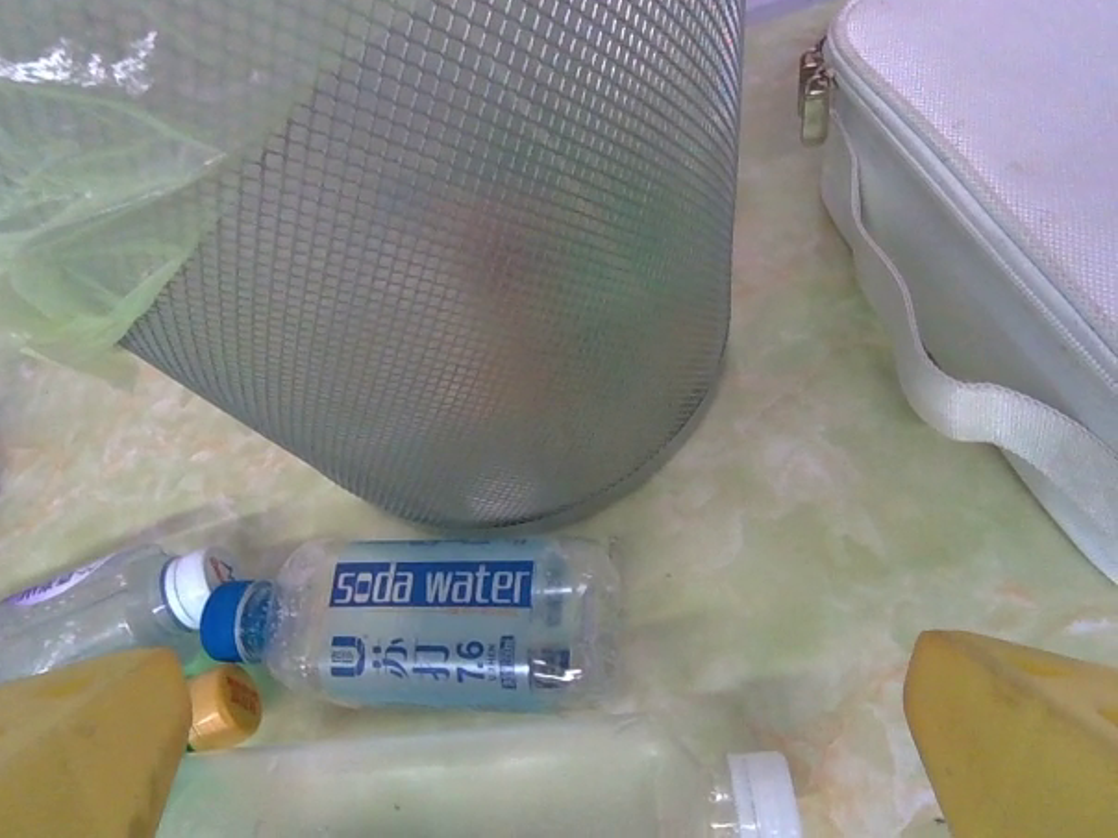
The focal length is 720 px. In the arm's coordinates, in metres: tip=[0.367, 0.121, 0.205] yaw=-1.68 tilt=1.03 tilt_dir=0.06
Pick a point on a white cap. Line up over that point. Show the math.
White cap: at (761, 783)
Going straight down, the gripper lands at: (678, 772)
Offset right in the image ≈ 0.021 m
Offset up in the image ≈ -0.003 m
Image right, in the arm's axes = (cos(yaw), sin(yaw)) = (cos(-1.68), sin(-1.68)) = (-0.109, -0.994)
Image up, in the arm's axes = (-sin(yaw), cos(yaw)) = (0.994, -0.109)
Move = offset right × image right + offset up × image up = 0.021 × (-0.109, -0.994) + (-0.003) × (0.994, -0.109) = (-0.005, -0.021) m
New position = tip + move = (0.367, 0.121) + (-0.005, -0.021) = (0.362, 0.100) m
Length of the move = √((-0.005)² + (-0.021)²) = 0.022 m
Lined up to begin with (within 0.02 m)? 0.022 ≥ 0.02, so no
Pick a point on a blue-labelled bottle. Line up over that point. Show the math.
Blue-labelled bottle: at (491, 624)
Going straight down, the gripper lands at: (678, 772)
Offset right in the image ≈ -0.054 m
Offset up in the image ≈ 0.044 m
Image right, in the arm's axes = (cos(yaw), sin(yaw)) = (cos(-1.68), sin(-1.68)) = (-0.109, -0.994)
Image up, in the arm's axes = (-sin(yaw), cos(yaw)) = (0.994, -0.109)
Move = offset right × image right + offset up × image up = -0.054 × (-0.109, -0.994) + 0.044 × (0.994, -0.109) = (0.050, 0.049) m
New position = tip + move = (0.367, 0.121) + (0.050, 0.049) = (0.417, 0.170) m
Length of the move = √(0.050² + 0.049²) = 0.070 m
Lined up to begin with (within 0.02 m)? 0.070 ≥ 0.02, so no
